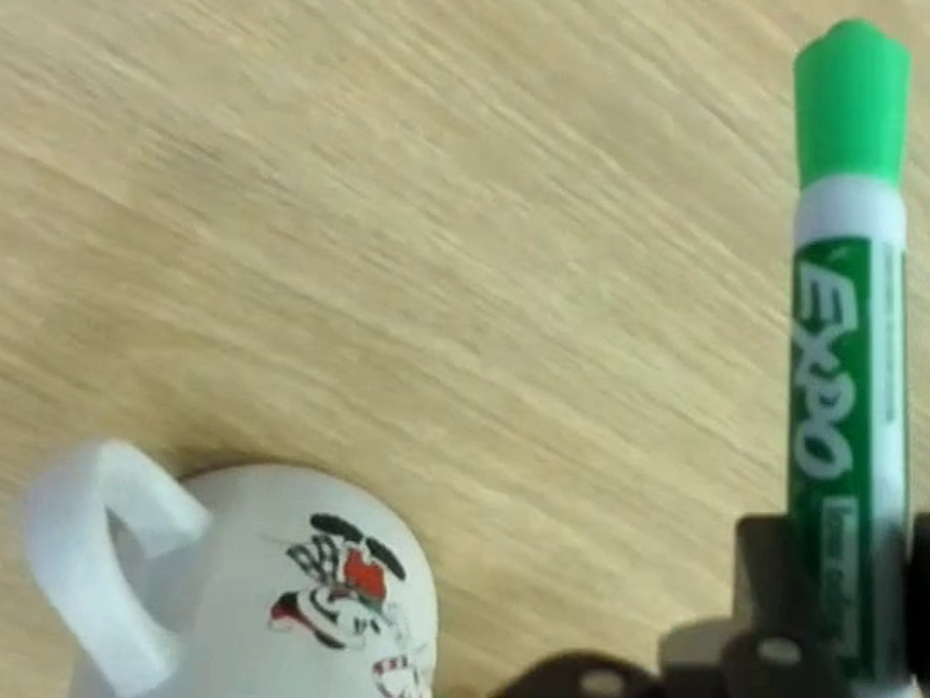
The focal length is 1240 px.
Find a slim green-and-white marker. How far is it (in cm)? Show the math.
Pixel: (853, 66)
Edge pixels: (789, 401), (904, 401)
Size in pixels = 904 - 789 = 115 px
Actual size ≈ 1.5 cm
Depth = focal length * actual size / size in pixels = 1240 * 1.5 / 115 = 16.2 cm
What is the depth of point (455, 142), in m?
0.316
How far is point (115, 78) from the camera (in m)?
0.296
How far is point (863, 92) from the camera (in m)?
0.172
